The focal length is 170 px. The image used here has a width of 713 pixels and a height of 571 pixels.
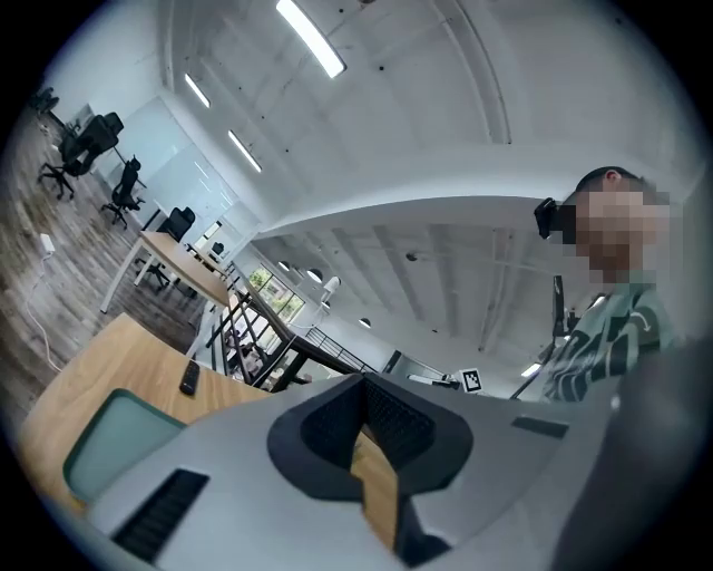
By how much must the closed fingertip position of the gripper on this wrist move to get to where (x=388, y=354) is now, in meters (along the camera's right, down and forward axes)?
(1.220, 2.745, 6.686)

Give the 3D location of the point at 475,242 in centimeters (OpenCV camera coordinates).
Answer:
(195.6, -77.1, 246.4)

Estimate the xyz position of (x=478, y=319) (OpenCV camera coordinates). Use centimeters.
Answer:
(325.6, 85.9, 399.9)

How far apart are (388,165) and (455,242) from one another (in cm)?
176.6

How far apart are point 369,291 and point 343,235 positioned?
276.7 cm

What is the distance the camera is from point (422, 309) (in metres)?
5.79

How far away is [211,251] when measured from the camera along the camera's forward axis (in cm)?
489.3

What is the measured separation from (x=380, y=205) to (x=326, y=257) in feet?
17.23

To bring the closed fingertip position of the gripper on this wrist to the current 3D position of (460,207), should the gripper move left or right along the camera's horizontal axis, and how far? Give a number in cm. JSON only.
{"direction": "right", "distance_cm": 62.1}

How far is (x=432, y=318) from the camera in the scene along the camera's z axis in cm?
584.1

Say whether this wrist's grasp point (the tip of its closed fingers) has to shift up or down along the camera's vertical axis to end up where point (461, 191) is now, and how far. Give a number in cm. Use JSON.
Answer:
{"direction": "up", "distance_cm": 67.2}

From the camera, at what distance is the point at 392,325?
23.358ft

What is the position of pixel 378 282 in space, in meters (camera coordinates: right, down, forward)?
(0.699, -0.198, 6.146)

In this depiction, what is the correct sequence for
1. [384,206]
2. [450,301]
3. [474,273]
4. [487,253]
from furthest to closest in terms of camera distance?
[450,301], [474,273], [487,253], [384,206]

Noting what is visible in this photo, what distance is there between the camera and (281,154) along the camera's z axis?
3.29 meters

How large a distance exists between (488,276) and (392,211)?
270.5 cm

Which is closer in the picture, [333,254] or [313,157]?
[313,157]

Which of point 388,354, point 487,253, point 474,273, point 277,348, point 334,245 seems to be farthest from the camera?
point 388,354

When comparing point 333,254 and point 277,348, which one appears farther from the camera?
point 333,254

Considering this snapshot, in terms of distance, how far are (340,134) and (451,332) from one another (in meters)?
6.34

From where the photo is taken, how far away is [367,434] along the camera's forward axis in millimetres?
848

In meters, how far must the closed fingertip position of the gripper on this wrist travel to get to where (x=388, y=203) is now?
1.34

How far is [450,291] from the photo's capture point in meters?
3.89

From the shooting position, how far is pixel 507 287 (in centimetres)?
238.9

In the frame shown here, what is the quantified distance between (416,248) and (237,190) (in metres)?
4.89

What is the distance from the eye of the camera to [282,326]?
3.205ft

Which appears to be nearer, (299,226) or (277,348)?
(277,348)
